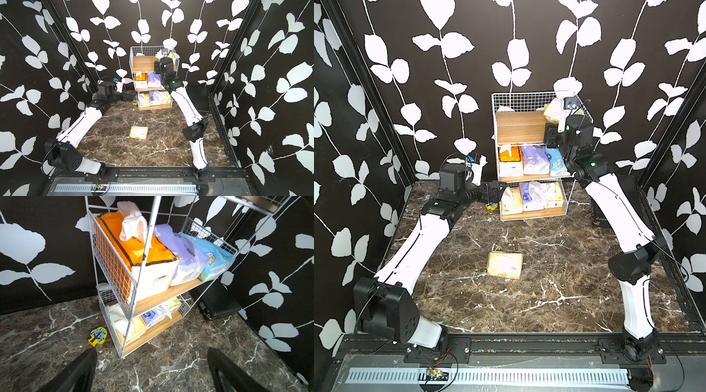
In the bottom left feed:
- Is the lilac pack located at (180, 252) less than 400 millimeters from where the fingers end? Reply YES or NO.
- YES
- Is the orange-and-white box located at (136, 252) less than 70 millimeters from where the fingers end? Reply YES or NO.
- NO
